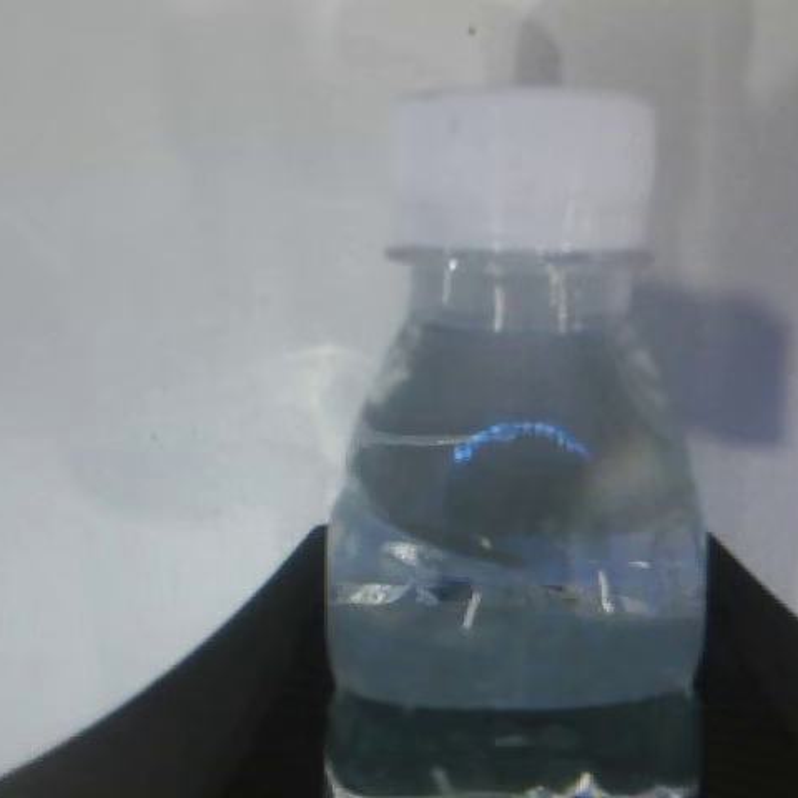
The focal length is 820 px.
Relative to where the bottle is, is the white cap located at 519,170 farther from the lens or closer to it? Answer: farther
Image-space vertical direction needed to move the bottle onto the white cap located at 519,170: up or down? Answer: up
Looking at this image, is the white cap located at 519,170 narrow enough for a gripper whose fingers open to 1.3 cm? Return a boolean. Answer: false
